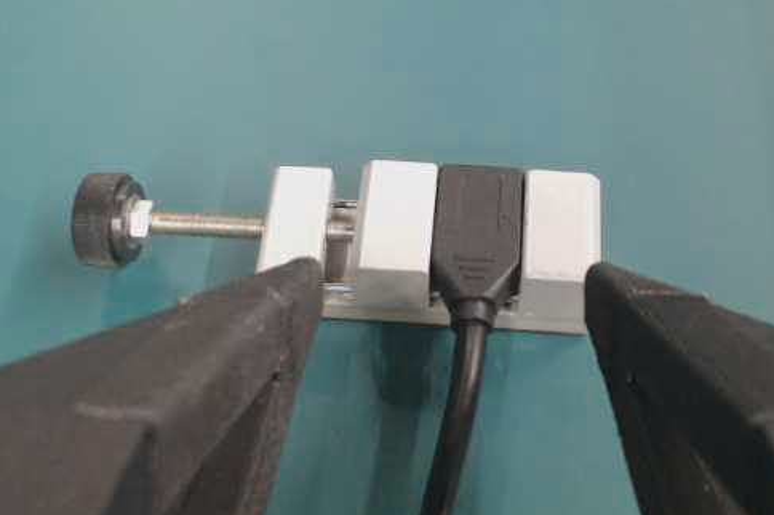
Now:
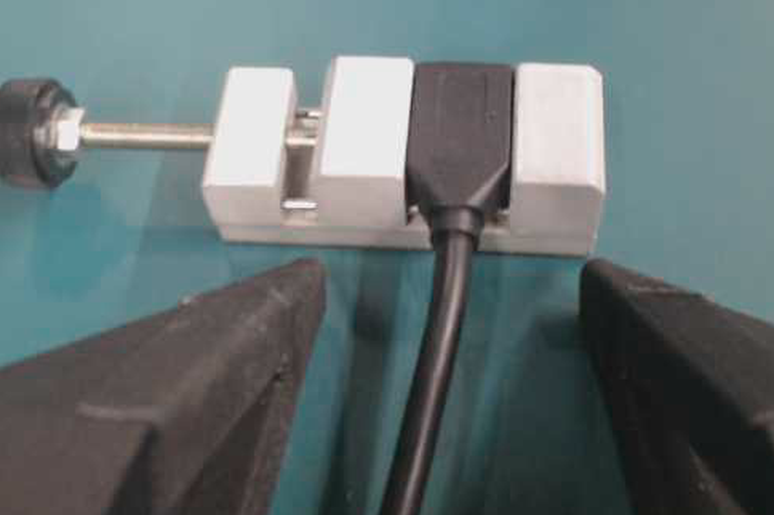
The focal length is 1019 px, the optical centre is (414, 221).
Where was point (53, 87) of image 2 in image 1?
[127, 181]
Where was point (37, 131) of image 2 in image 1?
[114, 221]
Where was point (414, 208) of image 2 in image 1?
[437, 294]
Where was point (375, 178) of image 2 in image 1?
[403, 270]
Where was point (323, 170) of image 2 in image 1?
[360, 260]
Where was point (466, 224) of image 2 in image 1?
[482, 313]
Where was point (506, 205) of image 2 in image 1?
[516, 293]
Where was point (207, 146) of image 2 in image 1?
[259, 235]
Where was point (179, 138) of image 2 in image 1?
[234, 227]
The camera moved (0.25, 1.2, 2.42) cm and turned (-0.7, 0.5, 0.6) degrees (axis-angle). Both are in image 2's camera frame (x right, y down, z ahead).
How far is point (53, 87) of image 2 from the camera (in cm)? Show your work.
Same point in image 1: (127, 181)
Lens distortion: small
Without the rotation = (127, 181) rotated by (0.7, -0.5, -0.6) degrees = (117, 171)
Parallax in y = 171 - 87 = 84 px
Pixels from centre = 171 - 221 = -50 px
Depth = (focal length * move down - pixels from centre * move ahead) / parallax = (1019 * 1.2 - (-50) * 2.42) / 84 = (1222.8 - (-121)) / 84 = 1343.8 / 84 = 16.0 cm
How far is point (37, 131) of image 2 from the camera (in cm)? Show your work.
Same point in image 1: (114, 221)
Lens distortion: small
Without the rotation = (114, 221) rotated by (0.7, -0.5, -0.6) degrees = (104, 212)
Parallax in y = 212 - 131 = 81 px
Pixels from centre = 212 - 221 = -9 px
Depth = (focal length * move down - pixels from centre * move ahead) / parallax = (1019 * 1.2 - (-9) * 2.42) / 81 = (1222.8 - (-21.78)) / 81 = 1244.58 / 81 = 15.4 cm
